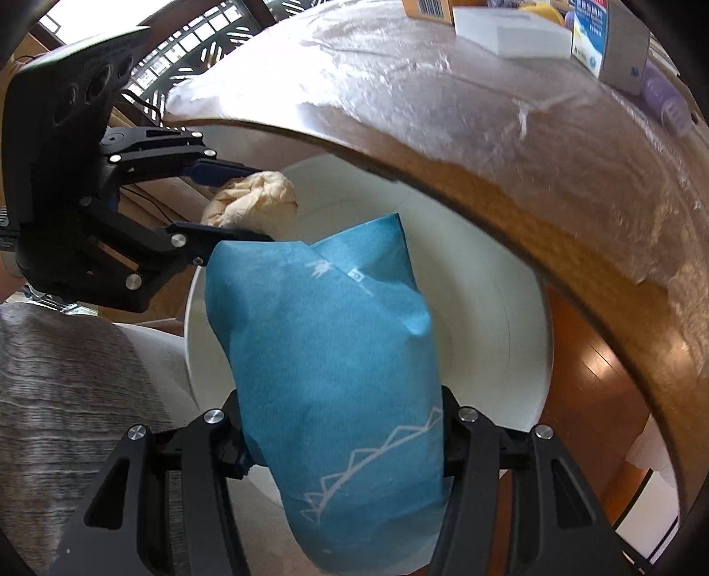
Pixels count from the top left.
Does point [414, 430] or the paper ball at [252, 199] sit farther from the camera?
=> paper ball at [252, 199]
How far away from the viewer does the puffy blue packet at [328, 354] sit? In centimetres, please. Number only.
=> 8.7
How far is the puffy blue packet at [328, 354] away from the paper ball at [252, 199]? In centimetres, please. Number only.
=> 10.5
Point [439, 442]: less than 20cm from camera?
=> yes
